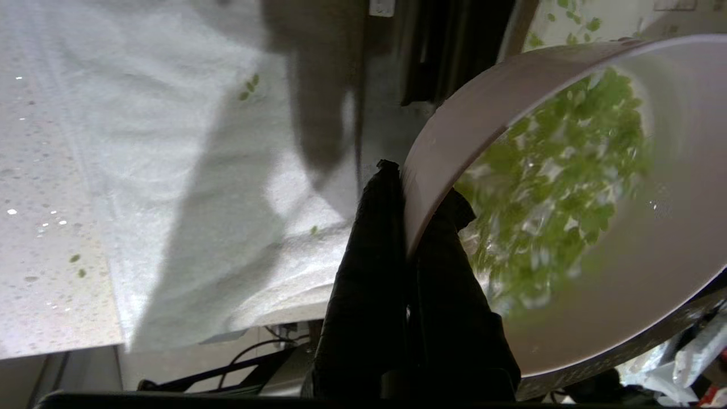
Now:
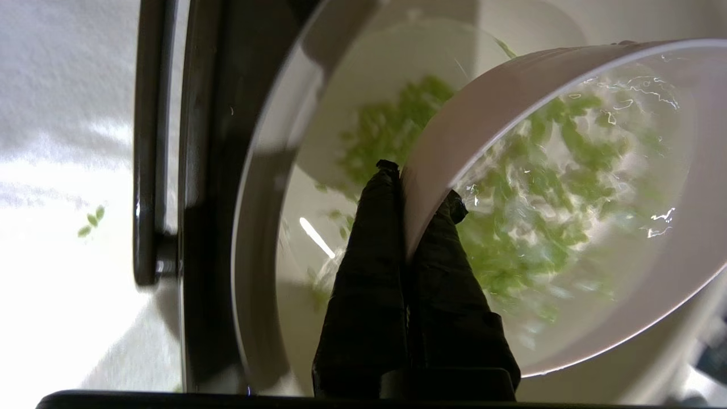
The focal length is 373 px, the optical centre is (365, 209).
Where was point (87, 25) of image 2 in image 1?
out of view
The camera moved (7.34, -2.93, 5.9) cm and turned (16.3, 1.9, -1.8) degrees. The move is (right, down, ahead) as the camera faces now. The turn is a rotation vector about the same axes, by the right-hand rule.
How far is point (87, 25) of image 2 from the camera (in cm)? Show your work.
In image 1: out of view, so can't triangulate
Estimated depth ≈ 20.6 cm
